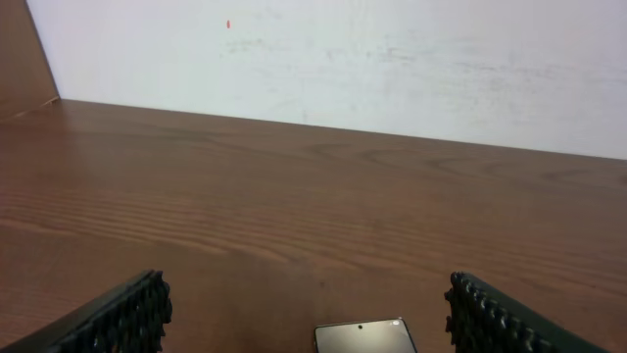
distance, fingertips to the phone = 18.6 cm.
